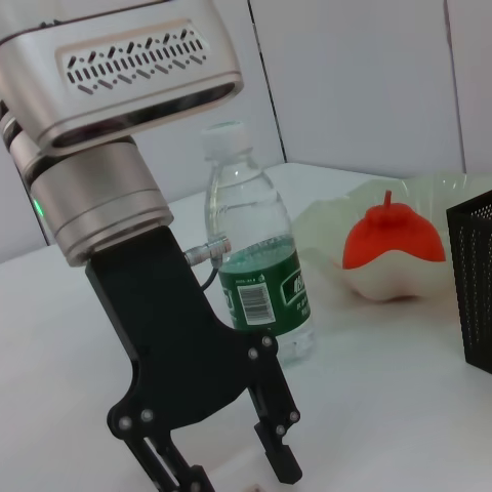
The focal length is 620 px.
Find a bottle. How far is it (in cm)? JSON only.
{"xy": [260, 277], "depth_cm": 42.8}
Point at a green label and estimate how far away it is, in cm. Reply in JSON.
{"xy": [265, 297], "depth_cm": 43.3}
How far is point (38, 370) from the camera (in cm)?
52.8
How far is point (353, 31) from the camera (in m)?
0.827
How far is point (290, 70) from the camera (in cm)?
96.9
